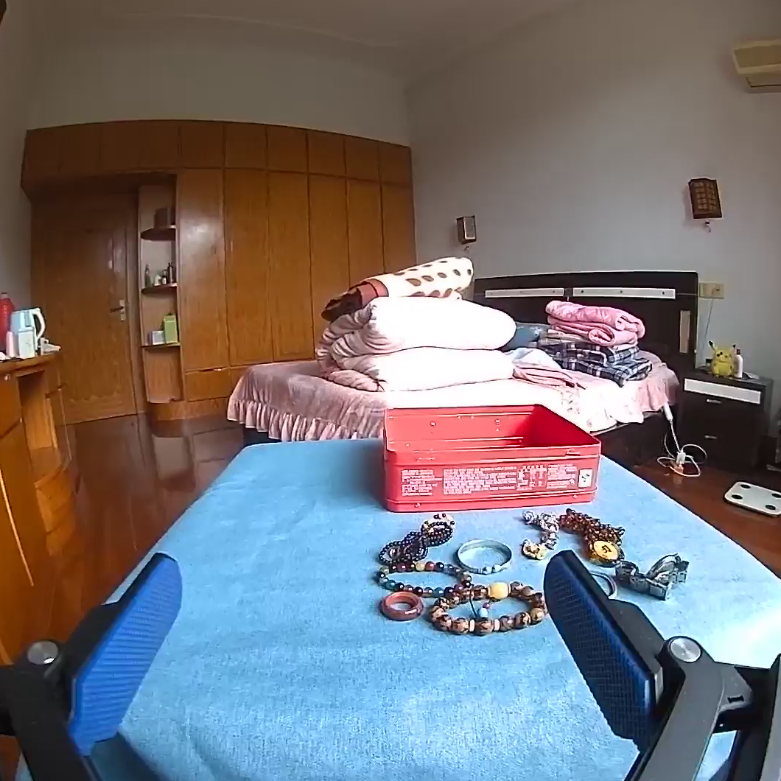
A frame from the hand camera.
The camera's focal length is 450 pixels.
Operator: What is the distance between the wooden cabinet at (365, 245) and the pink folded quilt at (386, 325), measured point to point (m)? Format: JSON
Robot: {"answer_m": 2.910}
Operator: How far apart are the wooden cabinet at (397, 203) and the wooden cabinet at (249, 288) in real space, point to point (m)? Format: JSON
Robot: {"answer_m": 1.730}
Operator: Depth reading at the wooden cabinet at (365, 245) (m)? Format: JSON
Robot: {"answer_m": 3.998}
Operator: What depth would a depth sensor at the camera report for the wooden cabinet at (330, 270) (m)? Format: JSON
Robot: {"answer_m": 3.881}
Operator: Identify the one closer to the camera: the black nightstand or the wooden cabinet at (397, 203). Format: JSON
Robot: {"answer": "black nightstand"}
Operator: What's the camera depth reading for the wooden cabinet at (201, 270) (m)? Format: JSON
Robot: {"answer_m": 3.331}
